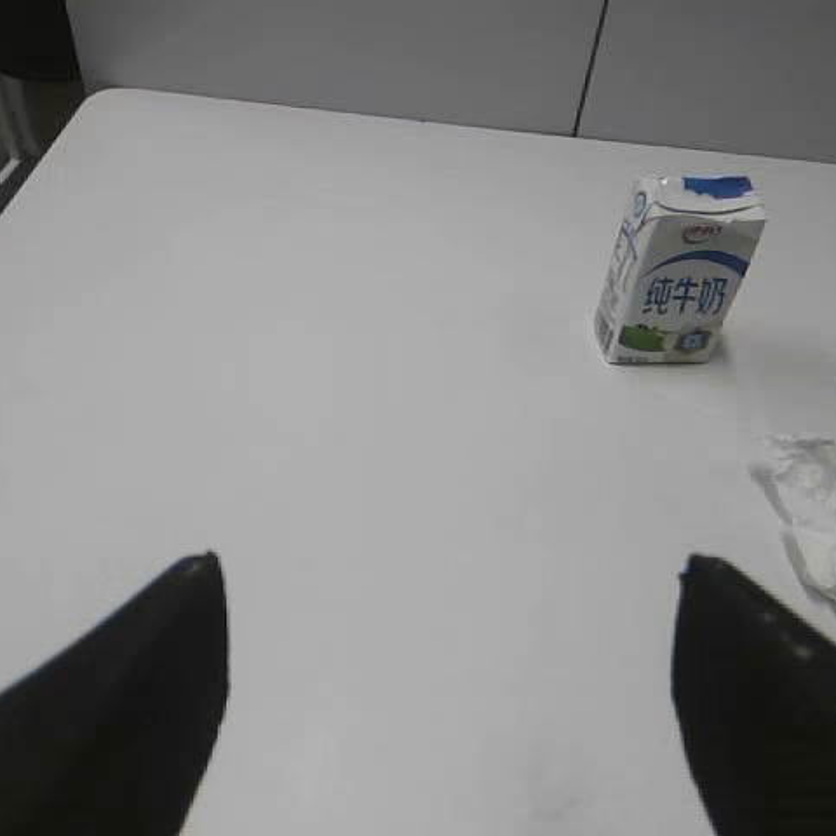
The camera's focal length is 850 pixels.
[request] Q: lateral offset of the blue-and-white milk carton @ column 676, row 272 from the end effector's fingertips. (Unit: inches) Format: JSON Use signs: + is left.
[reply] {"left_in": -5.1}
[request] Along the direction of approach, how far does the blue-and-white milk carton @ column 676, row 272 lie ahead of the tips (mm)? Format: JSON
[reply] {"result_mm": 366}
